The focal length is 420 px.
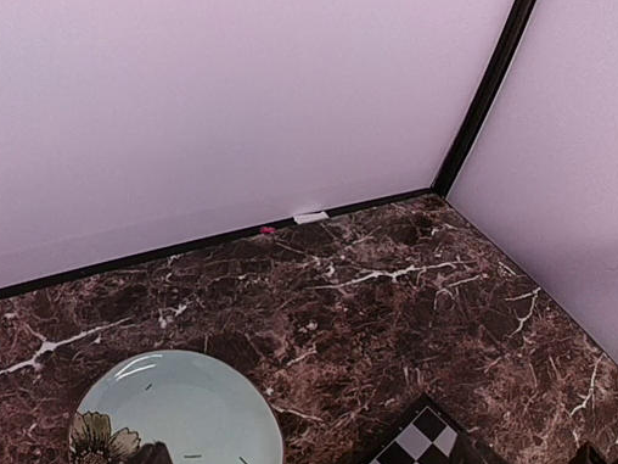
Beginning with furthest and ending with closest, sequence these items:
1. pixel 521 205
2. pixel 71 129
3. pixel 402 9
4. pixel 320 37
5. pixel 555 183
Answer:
pixel 521 205 → pixel 555 183 → pixel 402 9 → pixel 320 37 → pixel 71 129

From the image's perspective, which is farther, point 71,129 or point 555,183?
point 555,183

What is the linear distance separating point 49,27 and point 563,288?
2.948 ft

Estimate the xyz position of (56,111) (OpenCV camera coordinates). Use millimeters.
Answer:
(-254, -123, 357)

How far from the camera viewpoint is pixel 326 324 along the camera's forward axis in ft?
1.67

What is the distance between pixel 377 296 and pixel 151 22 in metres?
0.44

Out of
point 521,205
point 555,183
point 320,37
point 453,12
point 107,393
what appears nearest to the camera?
point 107,393

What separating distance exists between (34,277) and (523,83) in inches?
35.01

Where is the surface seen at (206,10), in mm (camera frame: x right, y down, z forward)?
(-106, -232, 386)

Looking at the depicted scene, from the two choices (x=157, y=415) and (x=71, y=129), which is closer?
(x=157, y=415)

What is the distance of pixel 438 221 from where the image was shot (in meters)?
0.77

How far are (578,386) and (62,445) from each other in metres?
0.68

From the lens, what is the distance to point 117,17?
336mm

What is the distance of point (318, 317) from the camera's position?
1.684 feet

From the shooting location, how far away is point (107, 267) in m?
0.49

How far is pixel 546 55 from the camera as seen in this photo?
659mm

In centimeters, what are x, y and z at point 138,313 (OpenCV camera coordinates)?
(-19.6, 9.2, 44.5)

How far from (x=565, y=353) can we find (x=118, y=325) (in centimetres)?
64.8

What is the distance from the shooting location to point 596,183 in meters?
0.63

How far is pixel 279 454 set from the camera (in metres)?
0.34

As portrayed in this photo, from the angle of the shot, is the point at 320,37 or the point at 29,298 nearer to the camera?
the point at 29,298

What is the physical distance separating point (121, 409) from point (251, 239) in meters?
0.31

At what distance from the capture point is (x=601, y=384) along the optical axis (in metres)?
0.53
